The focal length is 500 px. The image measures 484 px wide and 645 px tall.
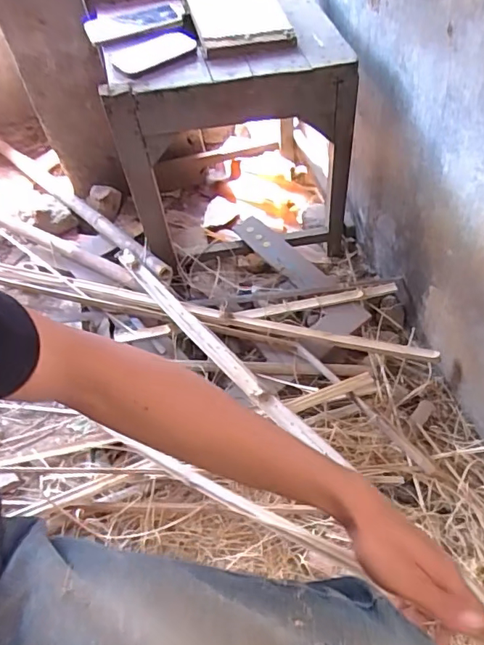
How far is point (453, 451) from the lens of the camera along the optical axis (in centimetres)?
79.2

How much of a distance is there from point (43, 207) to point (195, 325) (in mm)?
635

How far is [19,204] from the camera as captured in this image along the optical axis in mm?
1414

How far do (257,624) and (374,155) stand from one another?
3.098ft

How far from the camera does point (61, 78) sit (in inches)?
48.49

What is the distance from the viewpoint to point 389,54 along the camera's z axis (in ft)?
2.97

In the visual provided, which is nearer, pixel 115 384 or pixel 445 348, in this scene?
pixel 115 384

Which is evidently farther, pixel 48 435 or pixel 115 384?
pixel 48 435

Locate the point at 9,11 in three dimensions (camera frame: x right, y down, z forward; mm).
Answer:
(-468, -630, 1141)

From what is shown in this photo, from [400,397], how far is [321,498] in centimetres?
54.5

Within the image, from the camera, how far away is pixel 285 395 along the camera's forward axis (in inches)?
36.41

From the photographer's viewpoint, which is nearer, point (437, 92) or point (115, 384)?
point (115, 384)

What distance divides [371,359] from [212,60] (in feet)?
1.97

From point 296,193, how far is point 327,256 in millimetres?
211

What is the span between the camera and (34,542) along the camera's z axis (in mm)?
399

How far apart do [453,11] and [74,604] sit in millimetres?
819

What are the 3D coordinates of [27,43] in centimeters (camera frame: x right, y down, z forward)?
(-45.5, -59.4, 119.1)

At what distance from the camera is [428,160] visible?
81.3 centimetres

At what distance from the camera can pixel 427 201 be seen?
2.773ft

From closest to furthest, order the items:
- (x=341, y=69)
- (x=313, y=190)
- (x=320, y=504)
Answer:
(x=320, y=504), (x=341, y=69), (x=313, y=190)

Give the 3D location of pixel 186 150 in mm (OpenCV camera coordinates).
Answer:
(-141, -450, 1400)

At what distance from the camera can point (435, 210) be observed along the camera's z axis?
0.83 metres

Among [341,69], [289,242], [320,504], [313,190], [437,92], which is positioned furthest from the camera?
[313,190]
